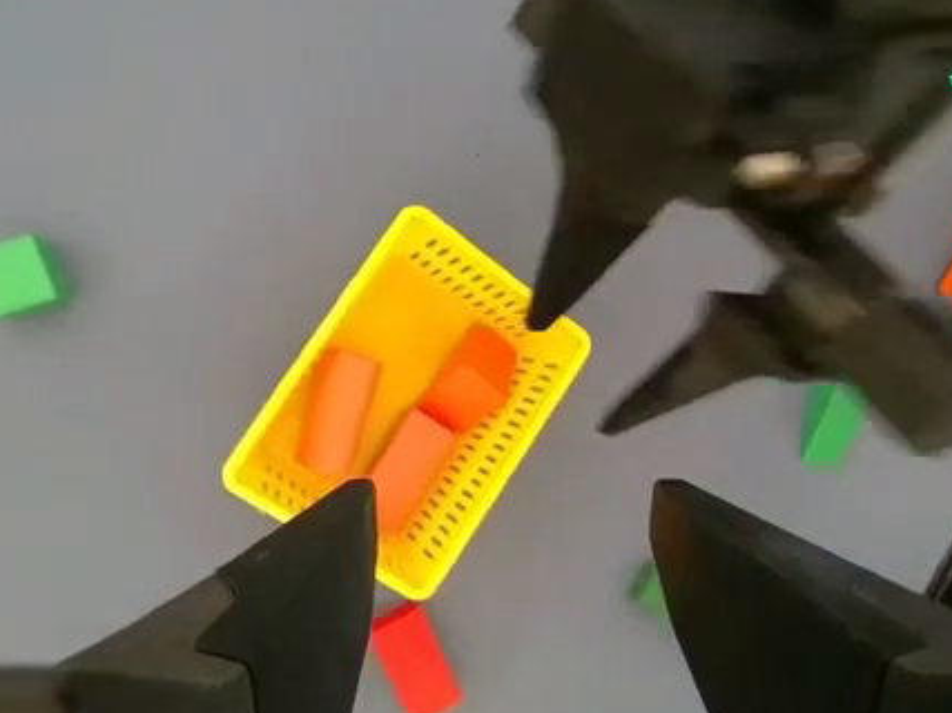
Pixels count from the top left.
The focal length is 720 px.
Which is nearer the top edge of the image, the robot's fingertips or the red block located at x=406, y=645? the robot's fingertips
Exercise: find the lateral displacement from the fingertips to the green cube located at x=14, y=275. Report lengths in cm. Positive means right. -20.2
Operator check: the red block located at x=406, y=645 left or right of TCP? left
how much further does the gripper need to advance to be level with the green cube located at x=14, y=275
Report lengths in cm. 21.5
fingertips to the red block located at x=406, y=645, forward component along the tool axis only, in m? 0.222
